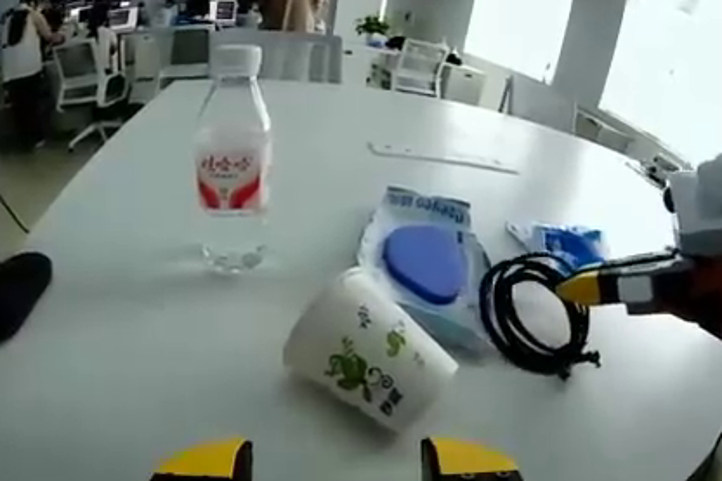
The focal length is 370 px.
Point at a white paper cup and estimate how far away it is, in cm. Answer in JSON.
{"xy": [367, 370], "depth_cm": 18.1}
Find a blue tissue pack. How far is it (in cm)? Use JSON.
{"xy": [566, 242], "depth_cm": 38.6}
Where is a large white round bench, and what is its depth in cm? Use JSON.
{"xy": [118, 389], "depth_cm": 19.3}
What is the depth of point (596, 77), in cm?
205.4
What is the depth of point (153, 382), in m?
0.202
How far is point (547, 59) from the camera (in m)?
2.544
